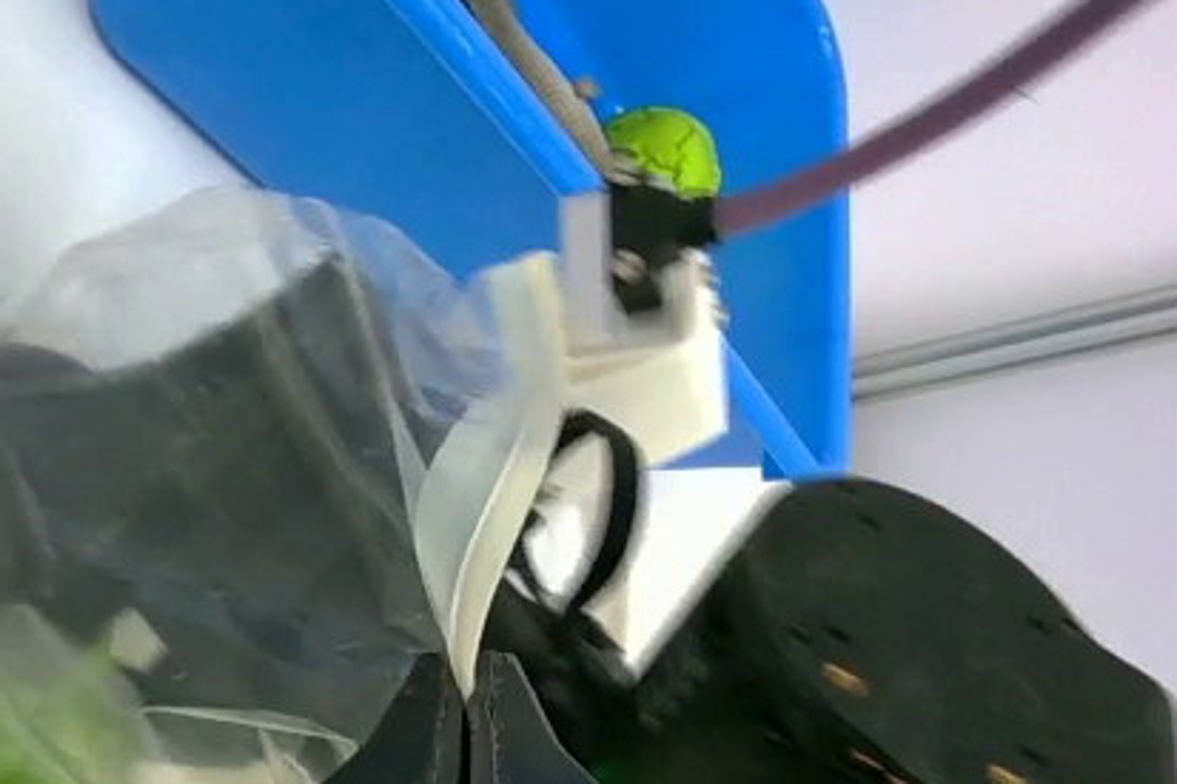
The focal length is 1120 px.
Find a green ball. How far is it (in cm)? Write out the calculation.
Pixel: (668, 141)
Endpoints: (619, 114), (722, 175)
Span in pixels = sqrt((722 - 619)**2 + (175 - 114)**2) = 120 px
Real span ~ 6.4 cm
Depth = focal length * real span / span in pixels = 1120 * 6.4 / 120 = 59.7 cm
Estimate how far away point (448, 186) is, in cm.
37.3
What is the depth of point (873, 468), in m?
0.934
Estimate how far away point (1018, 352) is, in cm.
88.3
